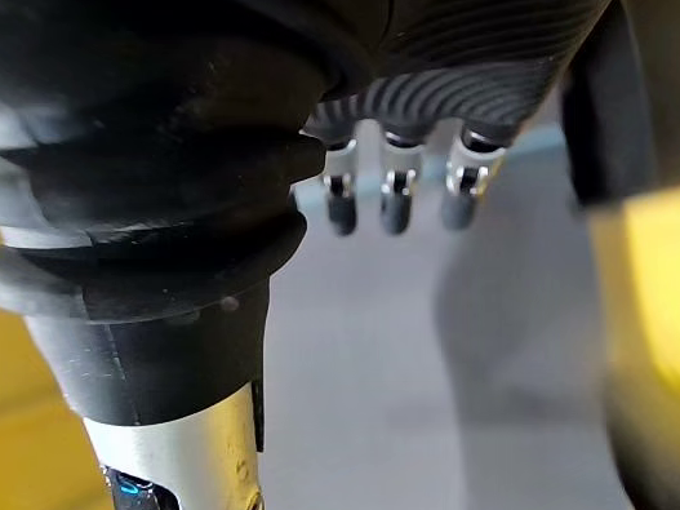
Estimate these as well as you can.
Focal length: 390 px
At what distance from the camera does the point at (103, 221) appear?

0.051m

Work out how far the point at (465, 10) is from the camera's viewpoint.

0.071m

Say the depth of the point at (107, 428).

0.073m

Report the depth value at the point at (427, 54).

0.083m

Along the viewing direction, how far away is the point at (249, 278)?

0.068m

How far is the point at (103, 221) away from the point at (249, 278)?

0.024m

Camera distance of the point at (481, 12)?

0.072m

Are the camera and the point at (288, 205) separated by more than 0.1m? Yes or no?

no

